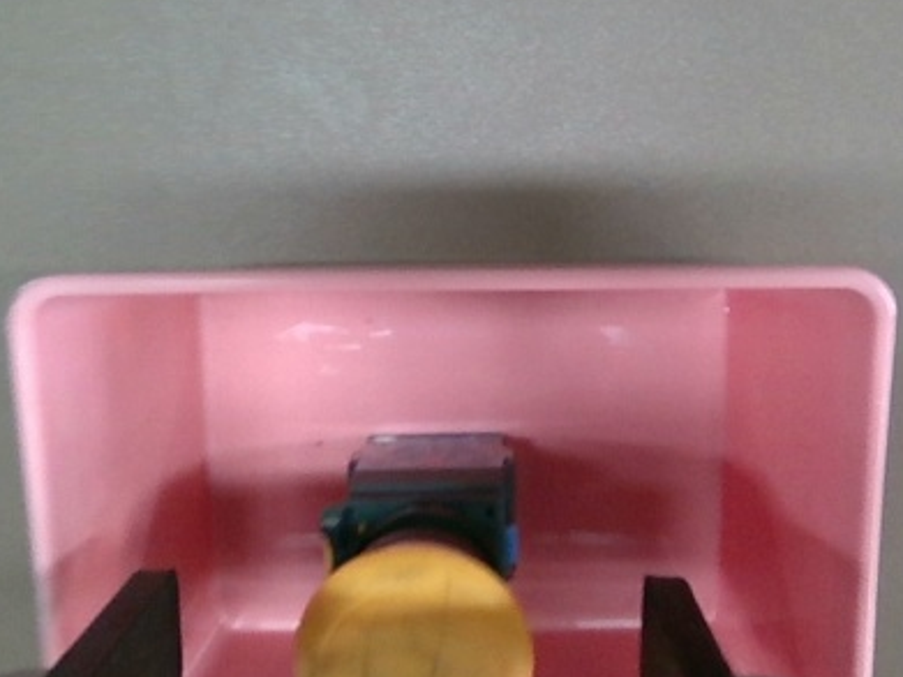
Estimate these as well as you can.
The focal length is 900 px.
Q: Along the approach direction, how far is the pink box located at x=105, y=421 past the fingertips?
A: 0.8 cm
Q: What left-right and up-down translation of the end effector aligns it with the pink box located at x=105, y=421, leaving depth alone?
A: Left: 5.9 cm, up: 3.3 cm
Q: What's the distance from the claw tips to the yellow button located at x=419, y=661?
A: 2.4 cm
